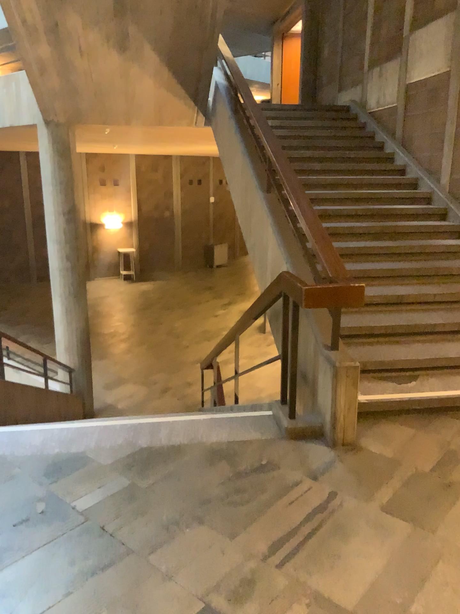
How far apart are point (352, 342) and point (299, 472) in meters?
1.38

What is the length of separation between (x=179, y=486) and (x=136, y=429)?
63cm

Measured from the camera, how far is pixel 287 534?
218 cm

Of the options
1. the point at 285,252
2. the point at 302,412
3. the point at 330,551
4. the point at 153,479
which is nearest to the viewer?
the point at 330,551

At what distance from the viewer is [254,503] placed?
7.84 feet

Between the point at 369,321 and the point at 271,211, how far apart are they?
1212mm

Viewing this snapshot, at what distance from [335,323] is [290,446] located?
2.64ft

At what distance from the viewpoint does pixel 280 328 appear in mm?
3803

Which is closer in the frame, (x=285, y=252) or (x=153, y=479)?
(x=153, y=479)

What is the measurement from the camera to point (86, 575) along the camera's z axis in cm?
195

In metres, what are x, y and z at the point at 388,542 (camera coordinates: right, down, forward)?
(0.66, 1.01, 2.14)

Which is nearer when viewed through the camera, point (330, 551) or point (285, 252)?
point (330, 551)

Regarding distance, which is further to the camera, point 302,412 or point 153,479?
point 302,412

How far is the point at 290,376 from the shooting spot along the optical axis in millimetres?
3225

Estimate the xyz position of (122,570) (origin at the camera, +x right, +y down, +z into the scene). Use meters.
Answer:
(-0.41, 1.04, 1.98)

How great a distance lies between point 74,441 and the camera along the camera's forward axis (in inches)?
115

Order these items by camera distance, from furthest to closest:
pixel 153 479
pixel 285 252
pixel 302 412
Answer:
pixel 285 252 → pixel 302 412 → pixel 153 479

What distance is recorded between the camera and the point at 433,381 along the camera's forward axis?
341cm

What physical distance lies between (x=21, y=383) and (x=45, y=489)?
234 centimetres

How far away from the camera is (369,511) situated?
7.68 feet

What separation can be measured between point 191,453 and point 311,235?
1532 millimetres

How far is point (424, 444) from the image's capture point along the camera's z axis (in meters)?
2.92

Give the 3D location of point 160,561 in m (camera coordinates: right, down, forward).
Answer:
(-0.27, 1.03, 2.03)
